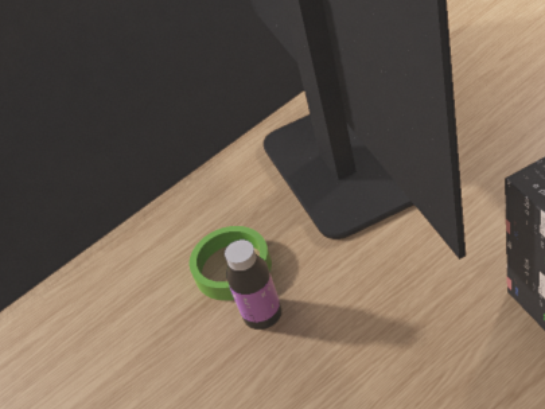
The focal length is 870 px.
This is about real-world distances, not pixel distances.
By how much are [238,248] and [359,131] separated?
20.6 centimetres

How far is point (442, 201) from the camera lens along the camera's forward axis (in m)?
0.828

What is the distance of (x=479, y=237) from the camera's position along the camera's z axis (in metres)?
0.981

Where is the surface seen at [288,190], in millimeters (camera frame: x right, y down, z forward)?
(21, -18, 1098)

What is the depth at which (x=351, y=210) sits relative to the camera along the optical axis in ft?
3.405

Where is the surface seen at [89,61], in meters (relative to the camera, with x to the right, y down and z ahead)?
(-0.284, -0.222, 1.378)

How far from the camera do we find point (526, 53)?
1.181 metres

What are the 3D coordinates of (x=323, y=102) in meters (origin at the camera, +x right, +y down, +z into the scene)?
(0.058, -0.114, 0.990)

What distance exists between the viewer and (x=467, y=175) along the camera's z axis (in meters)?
1.050

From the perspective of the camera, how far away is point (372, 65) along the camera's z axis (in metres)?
0.849

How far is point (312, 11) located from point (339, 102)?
0.421ft

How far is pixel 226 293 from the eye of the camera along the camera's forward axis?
0.988 metres

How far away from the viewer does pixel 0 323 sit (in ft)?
3.436

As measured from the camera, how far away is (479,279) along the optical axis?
3.089ft
